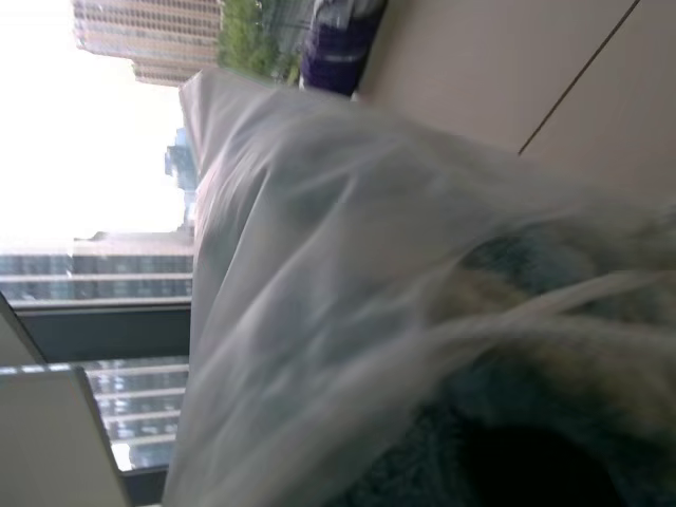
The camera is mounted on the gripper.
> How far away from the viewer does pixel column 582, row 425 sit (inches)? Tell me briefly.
Looks like 2.2 inches.
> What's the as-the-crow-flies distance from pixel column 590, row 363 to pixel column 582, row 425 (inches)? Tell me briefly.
0.3 inches or so.
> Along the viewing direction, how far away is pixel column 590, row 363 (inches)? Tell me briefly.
About 2.3 inches from the camera.
